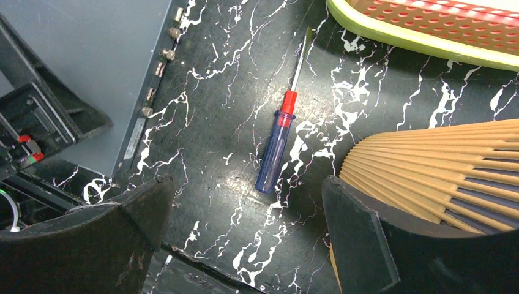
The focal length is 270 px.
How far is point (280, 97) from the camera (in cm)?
31.3
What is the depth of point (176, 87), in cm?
31.4
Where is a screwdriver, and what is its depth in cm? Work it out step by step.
Position in the image: (275, 147)
Endpoints: (263, 193), (308, 31)
Size in pixels = √((308 − 263)² + (193 − 31)²) = 168 px
True size ≈ 19.1 cm
Depth = focal length × true size ÷ size in pixels = 270 × 19.1 ÷ 168 = 30.7 cm
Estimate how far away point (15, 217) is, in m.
0.315
